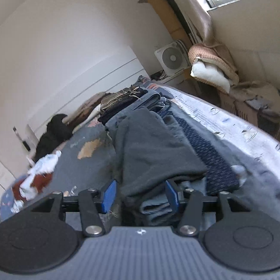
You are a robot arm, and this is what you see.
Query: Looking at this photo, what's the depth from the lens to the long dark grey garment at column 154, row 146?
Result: 40.4 cm or so.
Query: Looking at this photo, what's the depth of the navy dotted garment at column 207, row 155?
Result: 37.5 cm or so.
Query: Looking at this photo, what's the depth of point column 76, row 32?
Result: 137.2 cm or so.
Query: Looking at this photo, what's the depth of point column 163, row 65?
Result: 150.8 cm or so.
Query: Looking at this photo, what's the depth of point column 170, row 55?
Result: 148.2 cm or so.
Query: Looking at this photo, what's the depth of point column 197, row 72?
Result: 90.9 cm or so.
